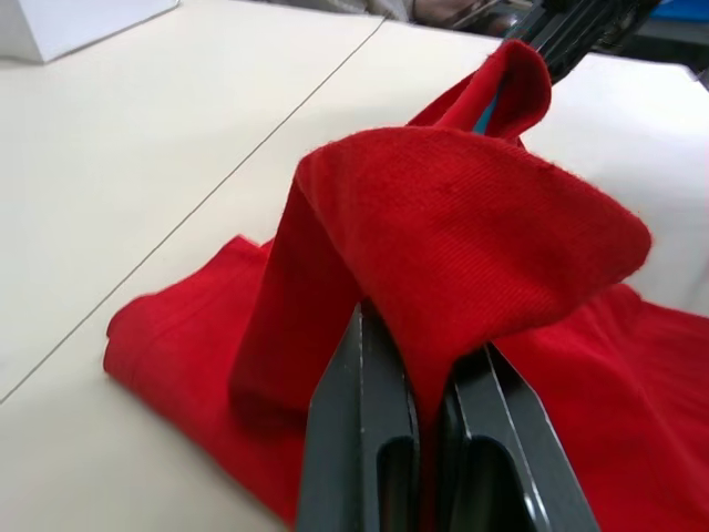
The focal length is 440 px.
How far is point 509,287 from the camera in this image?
0.217 feet

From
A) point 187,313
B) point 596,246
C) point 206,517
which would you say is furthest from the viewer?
point 187,313

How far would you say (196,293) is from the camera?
0.206 meters

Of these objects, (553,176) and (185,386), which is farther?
(185,386)

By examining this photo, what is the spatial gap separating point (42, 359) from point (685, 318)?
0.292m

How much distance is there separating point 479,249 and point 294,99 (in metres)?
0.364

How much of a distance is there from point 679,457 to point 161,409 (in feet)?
0.606

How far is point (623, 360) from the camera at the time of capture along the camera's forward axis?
7.27 inches

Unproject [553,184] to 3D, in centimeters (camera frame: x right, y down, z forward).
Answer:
(3.1, -1.2, 6.7)

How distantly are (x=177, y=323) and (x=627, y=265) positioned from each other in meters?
0.171

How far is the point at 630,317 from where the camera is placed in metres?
0.207

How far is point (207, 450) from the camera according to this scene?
151mm

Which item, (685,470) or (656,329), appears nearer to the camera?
(685,470)

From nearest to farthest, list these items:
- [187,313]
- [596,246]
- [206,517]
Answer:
[596,246], [206,517], [187,313]

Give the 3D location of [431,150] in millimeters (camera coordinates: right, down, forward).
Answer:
(13, -19, 72)

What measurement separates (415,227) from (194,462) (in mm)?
127

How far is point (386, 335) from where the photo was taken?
68 mm

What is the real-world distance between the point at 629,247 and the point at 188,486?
14.6 centimetres

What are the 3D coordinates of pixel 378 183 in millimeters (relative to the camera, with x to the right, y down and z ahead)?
(4, -14, 74)

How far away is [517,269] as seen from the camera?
0.222 feet

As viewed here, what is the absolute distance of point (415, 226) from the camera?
0.068m

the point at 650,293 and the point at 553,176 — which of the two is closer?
the point at 553,176

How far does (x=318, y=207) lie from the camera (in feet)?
0.292
